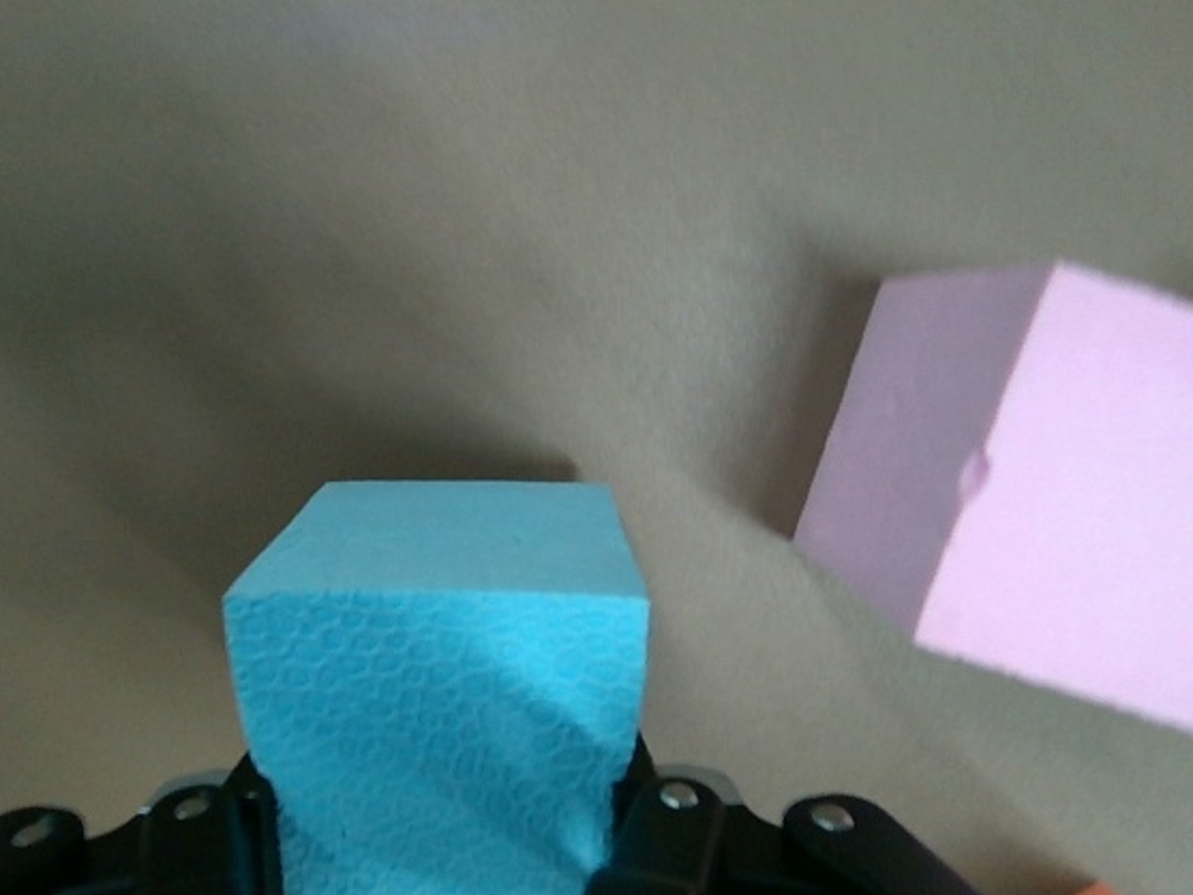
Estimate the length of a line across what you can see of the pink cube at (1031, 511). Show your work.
True size ≈ 6.1 cm
Edges: (983, 665), (1106, 277)
Size in the image = sqrt((1106 - 983)^2 + (665 - 277)^2) = 407 px
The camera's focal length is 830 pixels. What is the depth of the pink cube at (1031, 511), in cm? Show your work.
Distance = focal length * true size / size in the image = 830 * 6.1 / 407 = 12.4 cm
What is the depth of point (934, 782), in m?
0.19
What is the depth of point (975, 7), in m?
0.17
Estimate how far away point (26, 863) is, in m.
0.10
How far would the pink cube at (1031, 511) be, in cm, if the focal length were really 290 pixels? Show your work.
Distance = focal length * true size / size in the image = 290 * 6.1 / 407 = 4.3 cm
